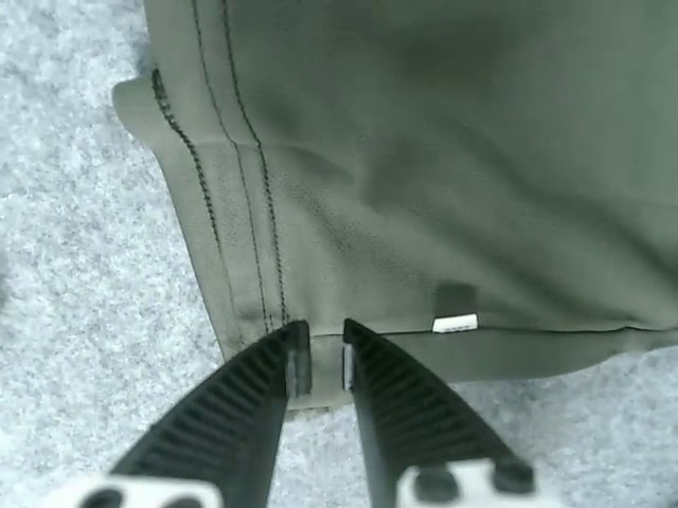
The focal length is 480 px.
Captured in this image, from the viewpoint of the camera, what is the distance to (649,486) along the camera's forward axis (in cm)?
25.1

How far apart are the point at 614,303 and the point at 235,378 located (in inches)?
6.03

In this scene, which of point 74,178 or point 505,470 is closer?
point 505,470

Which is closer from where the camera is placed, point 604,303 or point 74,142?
point 74,142

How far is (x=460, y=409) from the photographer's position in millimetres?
94

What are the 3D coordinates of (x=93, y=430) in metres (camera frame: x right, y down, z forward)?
(-0.107, 0.077, 0.211)

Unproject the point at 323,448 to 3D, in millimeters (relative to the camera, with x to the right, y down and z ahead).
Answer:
(-6, 89, 222)

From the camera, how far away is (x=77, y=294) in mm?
178

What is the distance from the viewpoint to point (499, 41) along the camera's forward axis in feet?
0.464

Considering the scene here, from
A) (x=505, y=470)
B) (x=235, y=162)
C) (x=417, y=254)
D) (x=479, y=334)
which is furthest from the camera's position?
(x=479, y=334)

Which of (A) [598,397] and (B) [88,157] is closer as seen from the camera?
(B) [88,157]

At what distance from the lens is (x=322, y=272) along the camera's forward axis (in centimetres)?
17.2

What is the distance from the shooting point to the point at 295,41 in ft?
0.437

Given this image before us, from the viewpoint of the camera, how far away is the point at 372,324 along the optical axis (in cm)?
17.8

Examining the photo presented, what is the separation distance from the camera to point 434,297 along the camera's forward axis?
18.3cm

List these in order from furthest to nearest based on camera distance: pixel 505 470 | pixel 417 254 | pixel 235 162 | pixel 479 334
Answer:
pixel 479 334, pixel 417 254, pixel 235 162, pixel 505 470

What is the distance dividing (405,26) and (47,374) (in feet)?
0.614

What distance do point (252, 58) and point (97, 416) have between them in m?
0.165

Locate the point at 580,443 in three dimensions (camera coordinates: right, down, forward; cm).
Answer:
(11.7, 9.1, 23.2)

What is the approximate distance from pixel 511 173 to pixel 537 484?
0.357 ft

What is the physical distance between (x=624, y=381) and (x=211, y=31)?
0.216m

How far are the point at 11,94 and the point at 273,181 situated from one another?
0.269ft

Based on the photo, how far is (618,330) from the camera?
0.195 m
